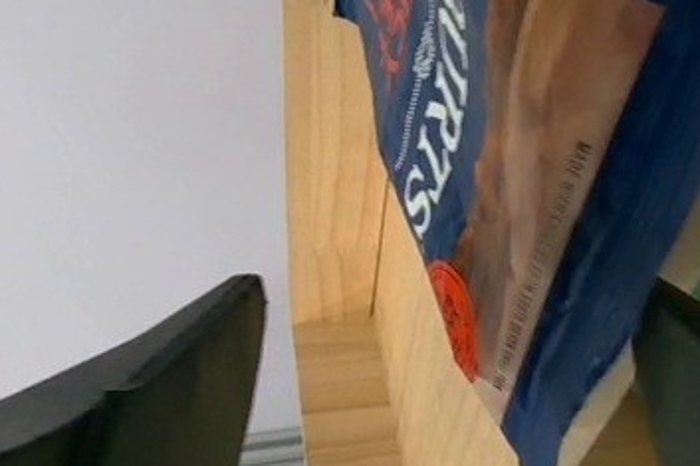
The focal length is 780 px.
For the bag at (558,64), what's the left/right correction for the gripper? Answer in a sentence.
The side-to-side move that centers the gripper on the bag at (558,64) is 1.7 centimetres right.
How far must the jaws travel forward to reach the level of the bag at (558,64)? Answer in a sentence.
The bag at (558,64) lies ahead of the gripper tips, along the gripper axis, by 0.6 centimetres.
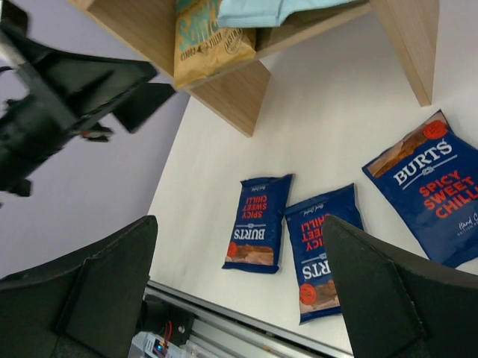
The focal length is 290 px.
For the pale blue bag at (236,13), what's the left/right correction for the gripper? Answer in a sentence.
The side-to-side move that centers the gripper on the pale blue bag at (236,13) is 0.4 centimetres left.
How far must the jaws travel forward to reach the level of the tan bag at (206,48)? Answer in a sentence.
The tan bag at (206,48) lies ahead of the gripper tips, along the gripper axis, by 39.8 centimetres.
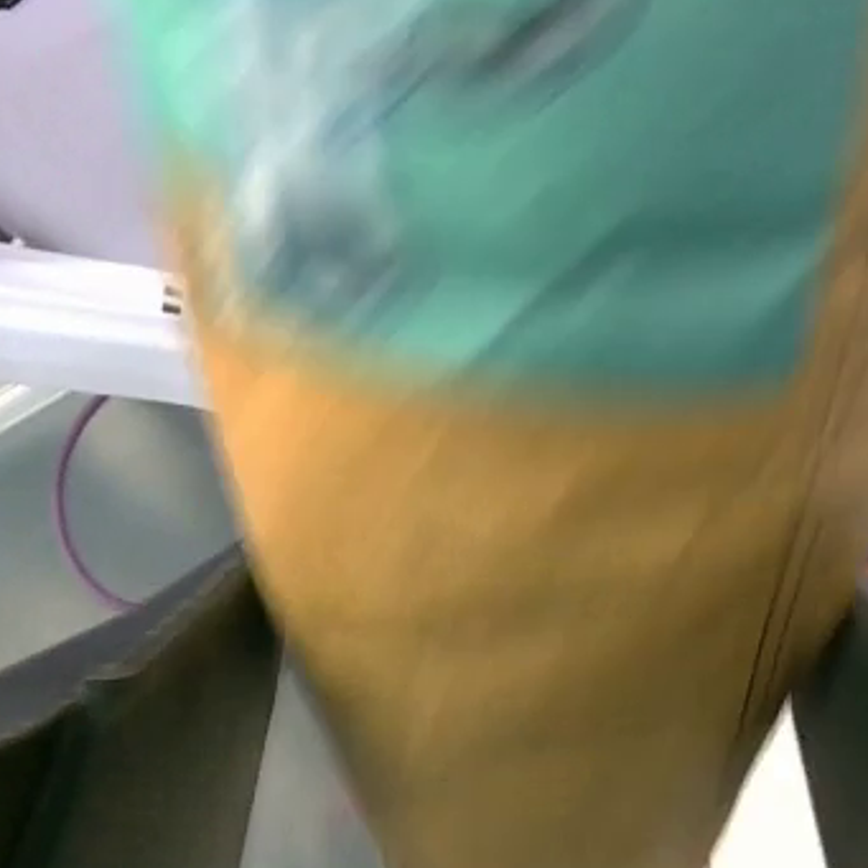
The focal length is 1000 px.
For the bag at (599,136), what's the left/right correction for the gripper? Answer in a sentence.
The side-to-side move that centers the gripper on the bag at (599,136) is 0.6 centimetres right.
